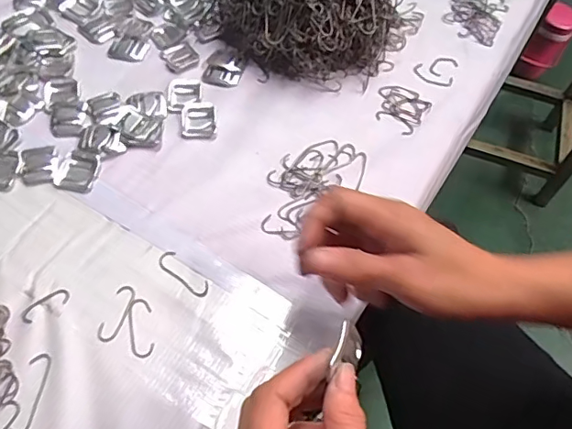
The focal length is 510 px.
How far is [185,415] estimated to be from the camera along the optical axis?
335mm

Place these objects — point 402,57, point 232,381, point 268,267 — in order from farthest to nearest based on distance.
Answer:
point 402,57 → point 268,267 → point 232,381

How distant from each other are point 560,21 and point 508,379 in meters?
1.36

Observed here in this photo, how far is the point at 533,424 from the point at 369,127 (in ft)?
0.94

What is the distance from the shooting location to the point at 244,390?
1.140 feet

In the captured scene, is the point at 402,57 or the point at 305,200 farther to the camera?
the point at 402,57

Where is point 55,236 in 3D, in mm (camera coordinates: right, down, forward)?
(-178, 17, 396)

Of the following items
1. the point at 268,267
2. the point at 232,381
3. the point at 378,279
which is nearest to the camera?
the point at 378,279

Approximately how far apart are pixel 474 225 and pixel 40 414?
133.8 centimetres

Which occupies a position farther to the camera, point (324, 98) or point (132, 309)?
point (324, 98)

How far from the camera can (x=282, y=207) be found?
420 mm

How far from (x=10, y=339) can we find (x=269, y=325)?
0.18m

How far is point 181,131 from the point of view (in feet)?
1.49

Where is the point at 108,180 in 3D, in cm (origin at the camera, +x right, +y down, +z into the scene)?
(-14.7, -2.9, 42.5)

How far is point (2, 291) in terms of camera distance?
37.2cm

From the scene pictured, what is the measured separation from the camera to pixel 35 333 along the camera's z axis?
0.36m

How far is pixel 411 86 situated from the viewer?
1.645 ft

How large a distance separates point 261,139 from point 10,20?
0.28 meters

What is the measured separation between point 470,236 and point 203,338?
128.1 cm

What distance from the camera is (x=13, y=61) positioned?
0.48 meters

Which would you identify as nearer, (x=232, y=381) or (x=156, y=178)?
(x=232, y=381)

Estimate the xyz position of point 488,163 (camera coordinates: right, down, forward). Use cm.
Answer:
(53.8, -13.5, 136.3)

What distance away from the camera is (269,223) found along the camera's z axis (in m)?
0.41
